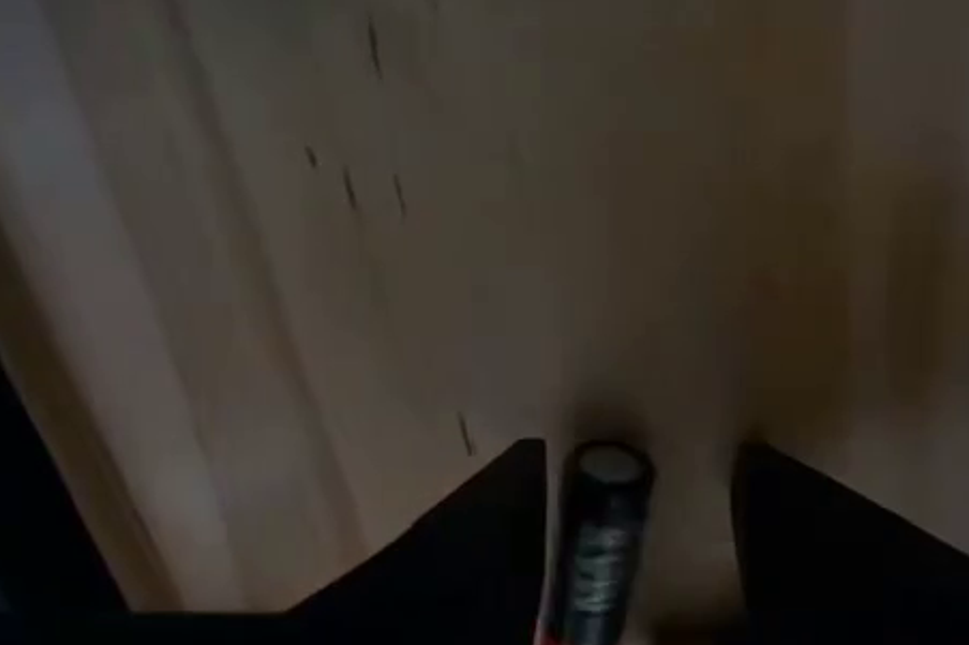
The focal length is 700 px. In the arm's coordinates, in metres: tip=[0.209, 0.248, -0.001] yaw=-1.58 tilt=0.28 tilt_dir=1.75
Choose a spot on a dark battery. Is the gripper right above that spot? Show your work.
Dark battery: pixel (599, 568)
Going straight down, the gripper lands at: (643, 472)
Offset right in the image ≈ -0.003 m
Offset up in the image ≈ -0.008 m
Image right, in the arm's axes = (cos(yaw), sin(yaw)) = (cos(-1.58), sin(-1.58)) = (-0.009, -1.000)
Image up, in the arm's axes = (-sin(yaw), cos(yaw)) = (1.000, -0.009)
Move = offset right * image right + offset up * image up = -0.003 * (-0.009, -1.000) + (-0.008) * (1.000, -0.009) = (-0.008, 0.003) m
Goal = tip + move = (0.209, 0.248) + (-0.008, 0.003) = (0.201, 0.251) m
Distance to move = sqrt((-0.008)^2 + 0.003^2) = 0.009 m
Lined up (within 0.02 m)? 0.009 < 0.02, so yes
